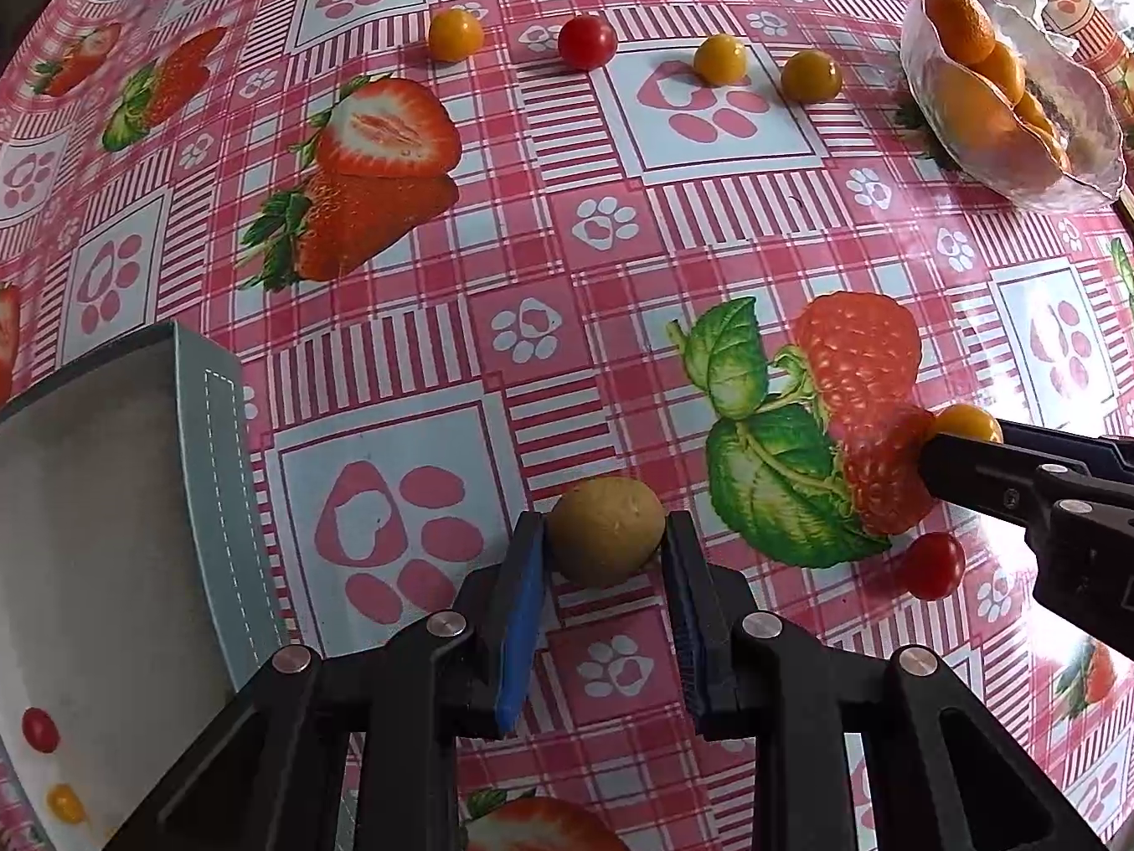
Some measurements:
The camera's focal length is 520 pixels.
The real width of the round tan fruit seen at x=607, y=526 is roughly 2.3 centimeters.
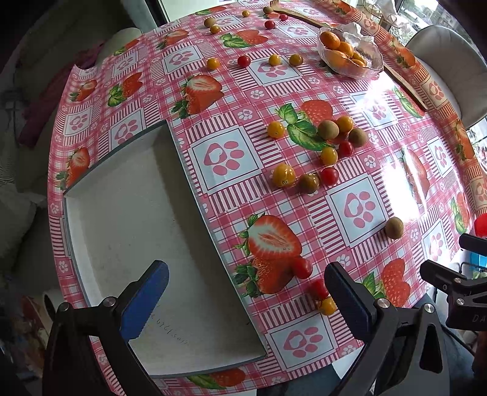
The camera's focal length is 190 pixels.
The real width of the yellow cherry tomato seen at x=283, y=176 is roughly 2.4 centimeters.
